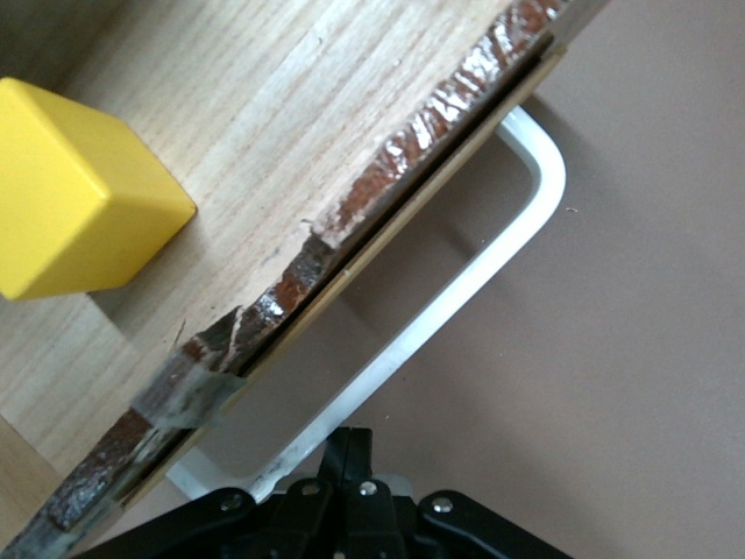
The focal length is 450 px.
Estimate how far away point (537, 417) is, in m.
0.28
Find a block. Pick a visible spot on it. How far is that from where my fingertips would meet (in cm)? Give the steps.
Where the fingertips would meet: at (347, 455), depth ≈ 16.4 cm
Block: at (91, 204), depth ≈ 14.3 cm
Ahead = object depth - fingertip depth = 14.3 - 16.4 = -2.1 cm
Right of the fingertips ≈ -8.1 cm
Down from the fingertips ≈ -8.8 cm
Distance = √(ahead² + right² + down²) = √((-2.1)² + (-8.1)² + (-8.8)²) = 12.1 cm
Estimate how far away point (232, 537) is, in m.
0.10
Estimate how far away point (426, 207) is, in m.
0.29
